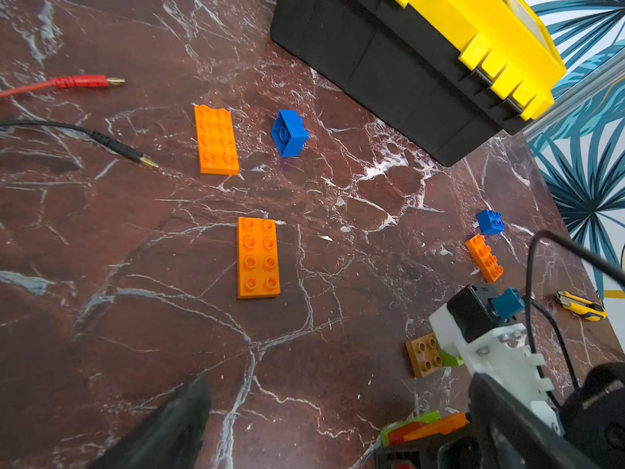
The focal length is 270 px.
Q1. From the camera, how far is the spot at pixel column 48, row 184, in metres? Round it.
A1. 0.20 m

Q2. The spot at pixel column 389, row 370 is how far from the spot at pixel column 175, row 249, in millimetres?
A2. 209 mm

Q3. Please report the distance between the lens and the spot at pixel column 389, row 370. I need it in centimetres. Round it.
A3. 25 cm

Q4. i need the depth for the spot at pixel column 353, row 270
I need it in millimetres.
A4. 276 mm

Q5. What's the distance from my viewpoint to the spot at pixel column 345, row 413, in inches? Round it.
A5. 9 in

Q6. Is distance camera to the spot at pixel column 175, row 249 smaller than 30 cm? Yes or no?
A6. yes

